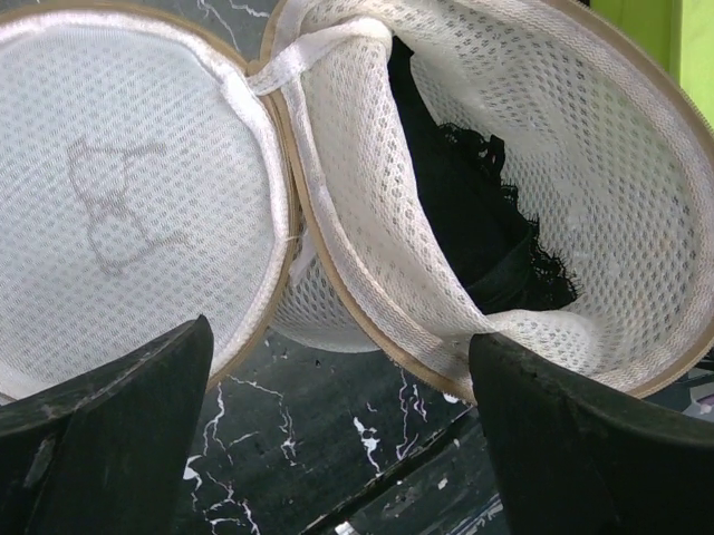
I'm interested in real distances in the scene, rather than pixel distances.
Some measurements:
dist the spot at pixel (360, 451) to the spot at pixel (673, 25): 0.30 metres.
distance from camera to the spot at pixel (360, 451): 0.29 metres.
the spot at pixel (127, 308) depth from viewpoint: 0.19 metres.
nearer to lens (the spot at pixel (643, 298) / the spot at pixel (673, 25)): The spot at pixel (643, 298).
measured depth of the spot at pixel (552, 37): 0.16 metres.
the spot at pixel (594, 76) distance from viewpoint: 0.17 metres.
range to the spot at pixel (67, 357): 0.19 metres.
